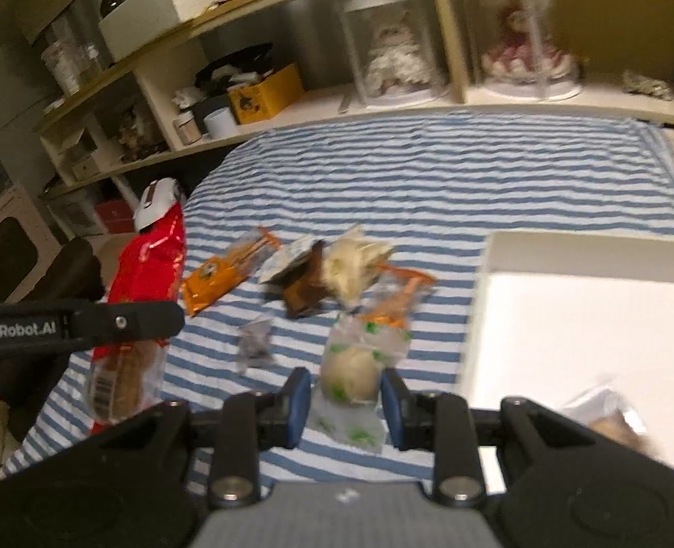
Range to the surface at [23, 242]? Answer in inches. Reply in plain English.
The estimated depth of the surface at [23, 242] from the camera is 47.9 inches.
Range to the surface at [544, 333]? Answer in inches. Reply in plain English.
The estimated depth of the surface at [544, 333] from the camera is 12.0 inches.
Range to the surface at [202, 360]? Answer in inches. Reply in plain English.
The estimated depth of the surface at [202, 360] from the camera is 15.3 inches.
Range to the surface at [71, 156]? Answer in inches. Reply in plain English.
The estimated depth of the surface at [71, 156] from the camera is 44.1 inches.
